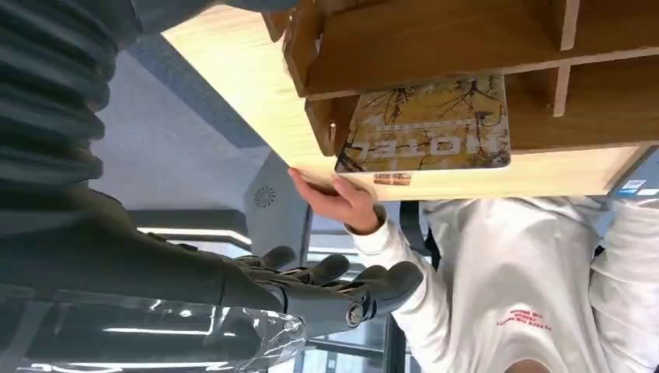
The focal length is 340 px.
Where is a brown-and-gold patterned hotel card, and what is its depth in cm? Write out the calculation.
Pixel: (427, 125)
Opposite edges: (349, 127), (508, 120)
Size in the image = sqrt((508 - 349)^2 + (127 - 120)^2) = 159 px
Actual size: about 5.3 cm
Distance = focal length * actual size / size in the image = 340 * 5.3 / 159 = 11.3 cm
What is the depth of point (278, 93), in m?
0.342
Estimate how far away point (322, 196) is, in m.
0.534
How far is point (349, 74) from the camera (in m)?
0.144
